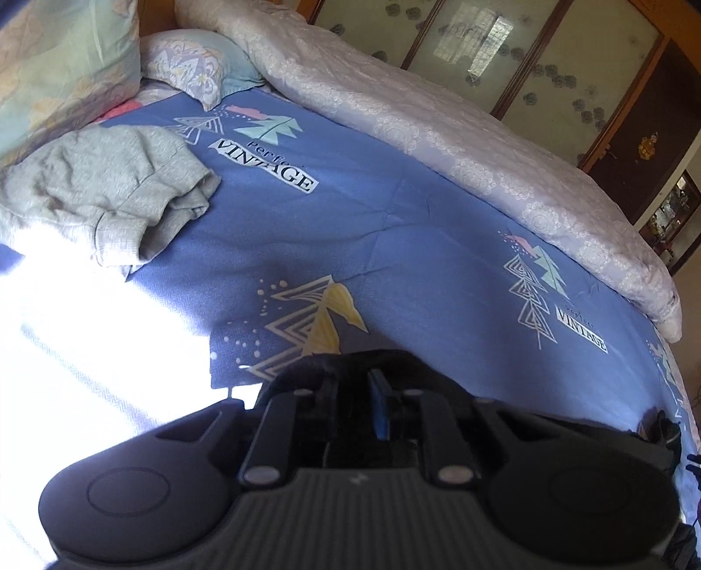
Is distance camera to the surface at (565, 327) smaller than 220 mm? Write 1 for yes and 0 for no.
0

Quick one: the surface at (380, 231) nearer the lens than the surface at (182, 101)? Write 1 for yes and 0 for no.
1

Estimate the true distance between the surface at (380, 231) and the surface at (325, 52). In mm, please. Roughly is fine.
771 mm

What's the depth to the surface at (325, 52), in mm? Roughly is fine.
808 mm

What's the depth of the surface at (305, 109) in this frame, in mm? Roughly is fine.
627 mm

How far apart, point to point, are the surface at (492, 58) and the surface at (305, 109), in mm? Roughly is fine.
1460 mm

